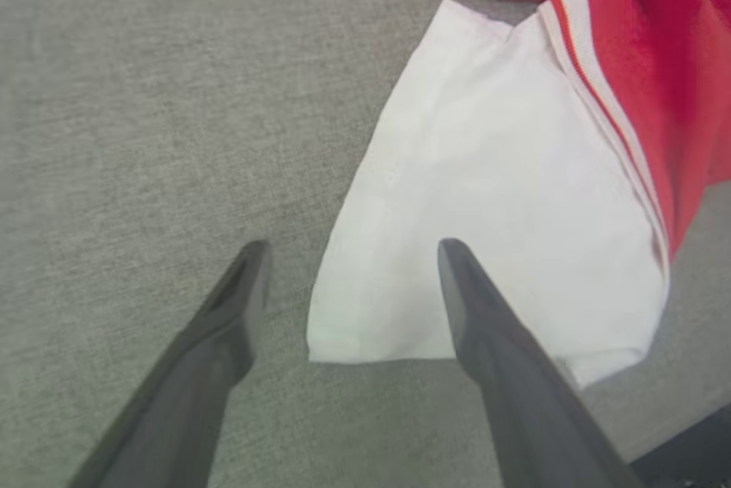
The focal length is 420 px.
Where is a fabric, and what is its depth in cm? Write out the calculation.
Location: (494, 169)
Edge pixels: (354, 178), (650, 203)
Apparent span = √((650 − 354)² + (203 − 178)²) = 297 px
Real span ≈ 10.3 cm
Distance = focal length × real span / apparent span = 420 × 10.3 / 297 = 14.6 cm
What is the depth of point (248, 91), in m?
0.14
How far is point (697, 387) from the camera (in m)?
0.17
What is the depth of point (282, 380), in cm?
13.5
